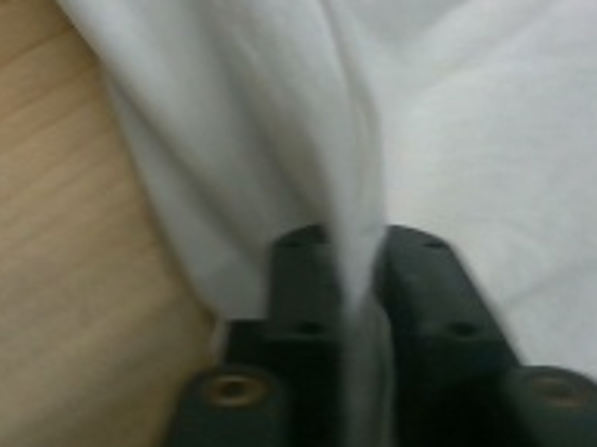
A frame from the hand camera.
Which is the closer of the two, the cloth at column 367, row 170 or the surface at column 454, row 357? Tell me briefly. The surface at column 454, row 357 is closest.
depth from camera for the surface at column 51, row 223
Tell me briefly. About 12.9 centimeters from the camera.
Give me the range from the camera to the surface at column 298, row 148. Tell me briefly. Close to 11.6 centimeters.
The surface at column 42, row 129 from the cloth at column 367, row 170, distance? Tell me briefly. roughly 6.3 centimeters
What's the camera-distance offset of the surface at column 42, row 129 beyond the surface at column 398, row 345? Tell me briefly. The surface at column 42, row 129 is 4.5 centimeters farther back.
What's the depth of the surface at column 311, row 395 in this frame? Tell me briefly. Looks like 7.8 centimeters.
